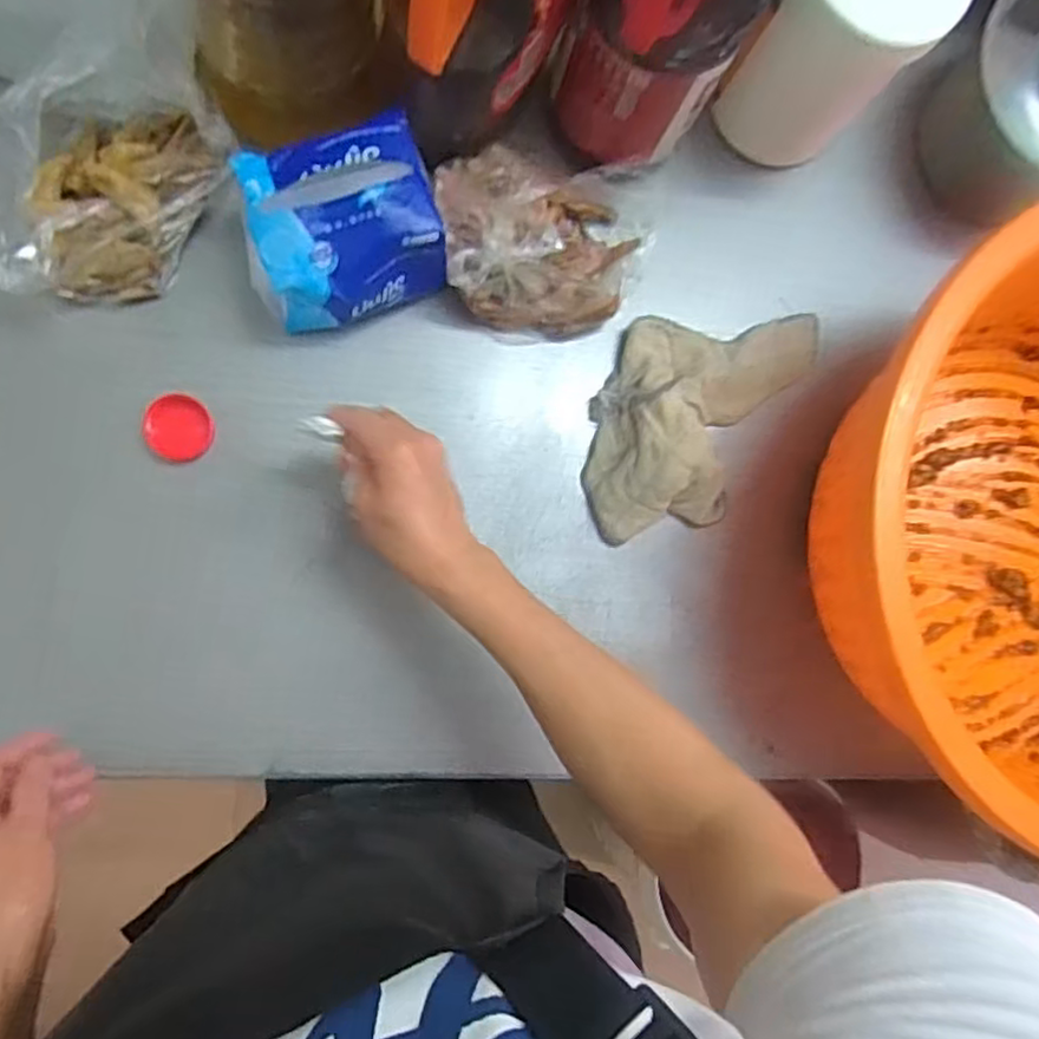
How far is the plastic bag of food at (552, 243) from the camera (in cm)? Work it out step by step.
Opposite edges: (444, 238), (647, 238)
Real span ≈ 14.0 cm
Span in pixels = 647 - 444 = 203 px
Focal length ≈ 750 px
Depth = focal length × real span / span in pixels = 750 × 14.0 / 203 = 51.7 cm
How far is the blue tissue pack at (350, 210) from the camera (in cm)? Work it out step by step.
Opposite edges: (249, 263), (440, 212)
Real span ≈ 13.1 cm
Span in pixels = √((440 - 249)² + (263 - 212)²) = 198 px
Depth = focal length × real span / span in pixels = 750 × 13.1 / 198 = 49.6 cm
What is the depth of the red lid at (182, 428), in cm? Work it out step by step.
Opposite edges: (141, 428), (215, 428)
Real span ≈ 5.1 cm
Span in pixels = 215 - 141 = 74 px
Depth = focal length × real span / span in pixels = 750 × 5.1 / 74 = 51.7 cm
